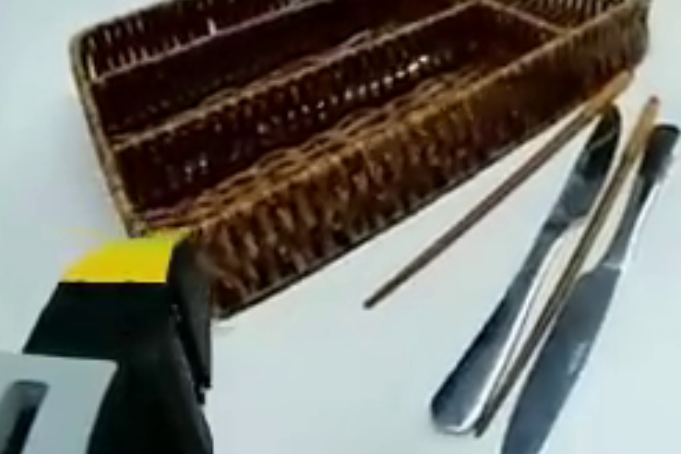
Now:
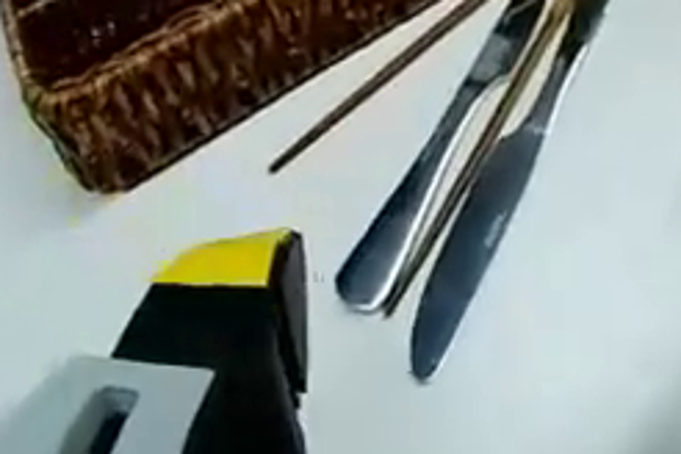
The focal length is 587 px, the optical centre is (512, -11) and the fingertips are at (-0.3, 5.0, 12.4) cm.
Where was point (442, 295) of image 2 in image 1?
[529, 417]
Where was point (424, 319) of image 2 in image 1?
[513, 439]
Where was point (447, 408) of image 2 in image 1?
out of view
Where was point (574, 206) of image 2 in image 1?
[654, 331]
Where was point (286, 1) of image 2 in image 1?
[379, 153]
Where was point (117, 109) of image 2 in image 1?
[220, 247]
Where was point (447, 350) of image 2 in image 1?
out of view
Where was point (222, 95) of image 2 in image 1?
[318, 236]
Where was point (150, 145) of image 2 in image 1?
[248, 279]
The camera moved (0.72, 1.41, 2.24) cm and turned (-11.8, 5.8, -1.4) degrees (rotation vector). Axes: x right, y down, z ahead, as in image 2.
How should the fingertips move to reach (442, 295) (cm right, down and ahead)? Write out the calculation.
Same point in image 1: (529, 417)
Lens distortion: too large to triangulate
Depth by eye ≈ 17.1 cm
Right of the camera ≈ -2.3 cm
Down from the camera ≈ 9.9 cm
From the fingertips = (right, down, depth) − fingertips = (-2.3, 9.9, 17.1) − (-0.3, 5.0, 12.4) = (-2.0, 4.9, 4.7) cm
Would the fingertips close on that exact spot? no
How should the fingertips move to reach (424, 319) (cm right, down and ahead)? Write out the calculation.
Same point in image 1: (513, 439)
Lens distortion: too large to triangulate
Depth by eye ≈ 16.3 cm
Right of the camera ≈ -2.8 cm
Down from the camera ≈ 10.4 cm
From the fingertips = (right, down, depth) − fingertips = (-2.8, 10.4, 16.3) − (-0.3, 5.0, 12.4) = (-2.5, 5.4, 3.9) cm
Would the fingertips close on that exact spot? no
